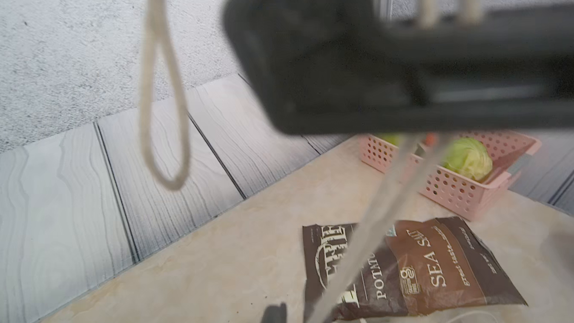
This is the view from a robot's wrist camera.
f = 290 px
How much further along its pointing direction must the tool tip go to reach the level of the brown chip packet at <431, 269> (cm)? 21.7 centimeters
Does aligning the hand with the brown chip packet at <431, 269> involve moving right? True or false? true
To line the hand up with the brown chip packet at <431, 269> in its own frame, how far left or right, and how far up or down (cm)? right 19.7 centimeters, then down 22.2 centimeters
